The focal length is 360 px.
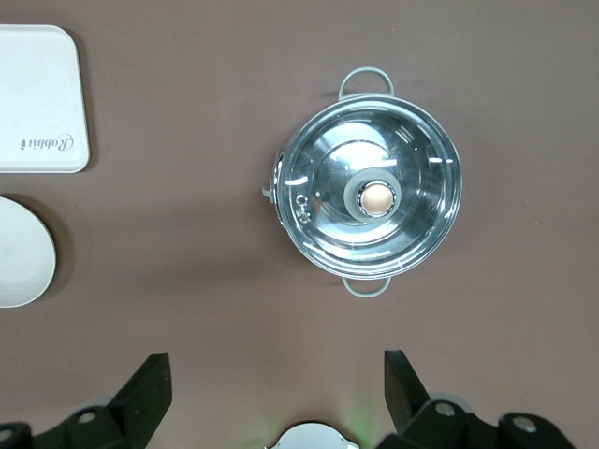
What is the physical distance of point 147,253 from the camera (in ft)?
2.067

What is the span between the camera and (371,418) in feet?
2.311

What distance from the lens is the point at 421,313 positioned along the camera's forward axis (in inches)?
25.76

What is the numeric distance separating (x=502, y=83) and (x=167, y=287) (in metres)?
0.653

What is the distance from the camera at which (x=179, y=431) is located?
0.712m

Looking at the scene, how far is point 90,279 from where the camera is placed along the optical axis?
0.641 meters

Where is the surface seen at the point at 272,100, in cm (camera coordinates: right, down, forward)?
(-4.6, -19.9, 57.2)

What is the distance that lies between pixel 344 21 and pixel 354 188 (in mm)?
288

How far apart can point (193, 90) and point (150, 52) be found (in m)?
0.084

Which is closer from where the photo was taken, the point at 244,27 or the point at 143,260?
the point at 244,27

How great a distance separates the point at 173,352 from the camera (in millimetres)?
673

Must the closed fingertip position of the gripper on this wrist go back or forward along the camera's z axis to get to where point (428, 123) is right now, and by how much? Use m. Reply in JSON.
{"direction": "forward", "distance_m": 0.294}

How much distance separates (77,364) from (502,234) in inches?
31.94

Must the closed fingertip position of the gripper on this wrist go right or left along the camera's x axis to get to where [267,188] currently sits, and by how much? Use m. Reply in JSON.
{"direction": "left", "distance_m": 0.047}

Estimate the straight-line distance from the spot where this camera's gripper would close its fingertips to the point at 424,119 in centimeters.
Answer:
38.7

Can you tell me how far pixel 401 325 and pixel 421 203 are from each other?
0.255 metres

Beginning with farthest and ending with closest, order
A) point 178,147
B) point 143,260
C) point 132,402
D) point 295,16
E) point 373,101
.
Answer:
point 143,260
point 178,147
point 295,16
point 373,101
point 132,402

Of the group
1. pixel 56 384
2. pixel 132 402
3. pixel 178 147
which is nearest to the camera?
pixel 132 402

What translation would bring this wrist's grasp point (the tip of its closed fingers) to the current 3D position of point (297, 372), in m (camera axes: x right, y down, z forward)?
(0.002, 0.217, 0.518)

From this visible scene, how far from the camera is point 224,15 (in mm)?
544

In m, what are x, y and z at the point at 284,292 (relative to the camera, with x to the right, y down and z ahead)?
(-0.031, 0.118, 0.645)

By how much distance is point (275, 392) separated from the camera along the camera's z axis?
0.691 meters

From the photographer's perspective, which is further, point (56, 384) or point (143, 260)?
point (56, 384)

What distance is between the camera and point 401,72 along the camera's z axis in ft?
1.844

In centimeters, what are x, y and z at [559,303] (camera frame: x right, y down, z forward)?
(46.6, 14.0, 64.9)

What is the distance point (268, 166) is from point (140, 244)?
260mm

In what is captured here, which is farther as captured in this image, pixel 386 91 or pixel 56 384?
pixel 56 384
